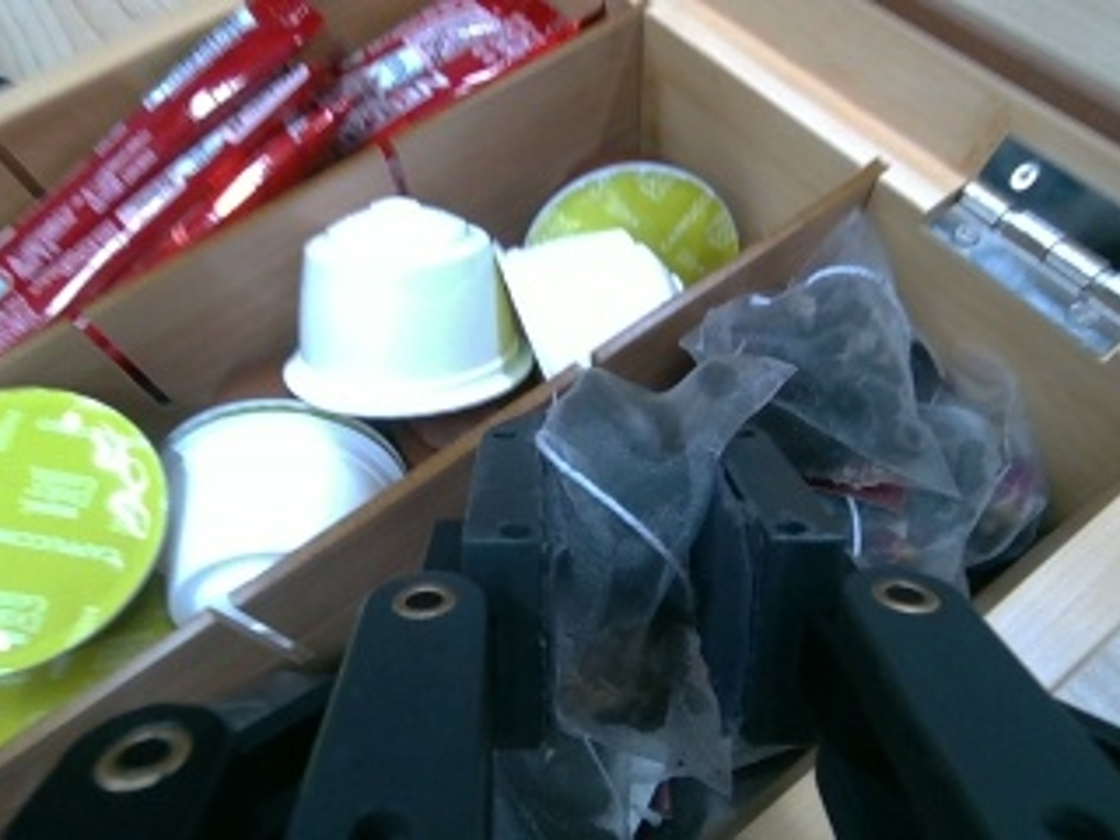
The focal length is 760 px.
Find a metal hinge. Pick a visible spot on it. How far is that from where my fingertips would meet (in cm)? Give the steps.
Where the fingertips would meet: pixel (612, 464), depth: about 11.2 cm
Metal hinge: pixel (1097, 271), depth: about 12.9 cm
Ahead = object depth - fingertip depth = 12.9 - 11.2 = 1.7 cm
Right of the fingertips: about 8.4 cm
Down from the fingertips: about -3.2 cm
Total distance = sqrt(ahead^2 + right^2 + down^2) = sqrt(1.7^2 + 8.4^2 + (-3.2)^2) = 9.1 cm
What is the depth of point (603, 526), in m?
0.09
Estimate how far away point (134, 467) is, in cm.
13.8
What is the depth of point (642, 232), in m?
0.17
